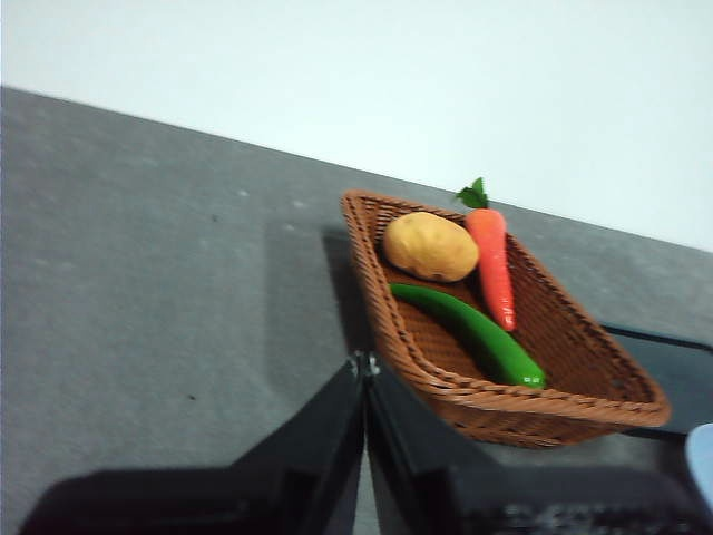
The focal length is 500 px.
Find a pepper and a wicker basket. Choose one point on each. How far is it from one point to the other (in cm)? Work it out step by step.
Pepper: pixel (504, 359), depth ≈ 35.8 cm
Wicker basket: pixel (563, 412), depth ≈ 28.7 cm
Difference across the image ≈ 2.2 cm
Depth difference = 35.8 − 28.7 = 7.1 cm
Straight-line distance = √(difference across the image² + depth difference²) = √(2.2² + 7.1²) = 7.4 cm
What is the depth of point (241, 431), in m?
0.281
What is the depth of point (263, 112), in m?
0.707
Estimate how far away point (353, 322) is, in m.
0.409
